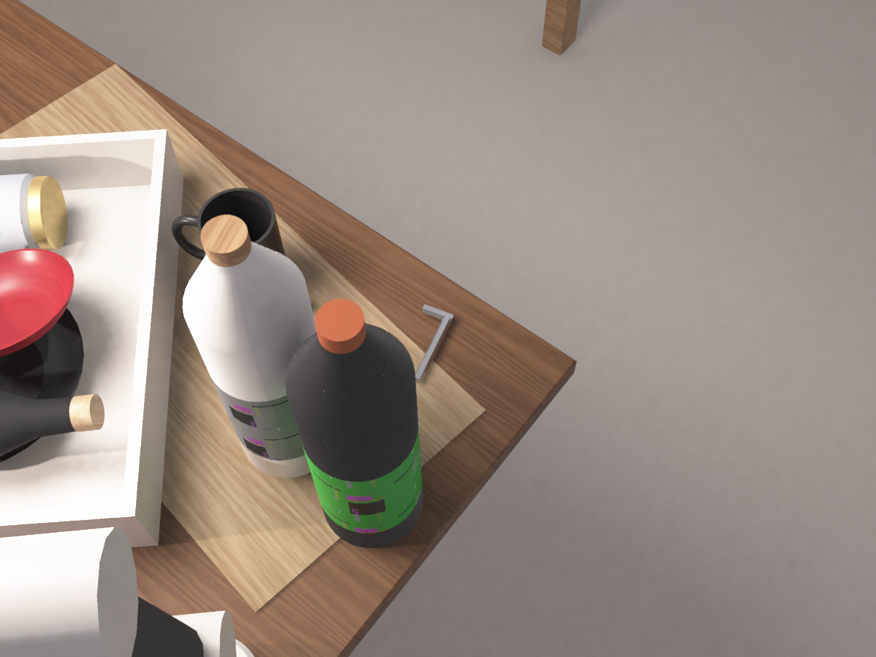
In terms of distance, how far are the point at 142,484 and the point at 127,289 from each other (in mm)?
240

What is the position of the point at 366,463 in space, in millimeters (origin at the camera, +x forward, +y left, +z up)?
(697, 50, -93)

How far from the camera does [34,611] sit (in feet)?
1.384

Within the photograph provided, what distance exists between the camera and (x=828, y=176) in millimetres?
2121

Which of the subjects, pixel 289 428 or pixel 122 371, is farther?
pixel 122 371

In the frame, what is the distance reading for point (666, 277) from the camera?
199.8cm

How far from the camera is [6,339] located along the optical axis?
890 mm

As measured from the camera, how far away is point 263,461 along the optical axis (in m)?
0.866

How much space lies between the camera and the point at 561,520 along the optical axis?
1.750 meters

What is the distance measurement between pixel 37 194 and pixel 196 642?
1.643ft

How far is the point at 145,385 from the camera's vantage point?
855 millimetres

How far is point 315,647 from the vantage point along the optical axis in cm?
82.0

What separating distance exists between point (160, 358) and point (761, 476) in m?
1.227

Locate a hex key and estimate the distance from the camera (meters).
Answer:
(435,341), 0.950 meters

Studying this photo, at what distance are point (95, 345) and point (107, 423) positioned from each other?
85 millimetres

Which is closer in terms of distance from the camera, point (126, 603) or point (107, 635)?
point (107, 635)

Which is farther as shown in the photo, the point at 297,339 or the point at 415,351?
the point at 415,351

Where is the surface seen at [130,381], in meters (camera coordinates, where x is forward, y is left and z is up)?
(0.937, 0.287, -0.049)
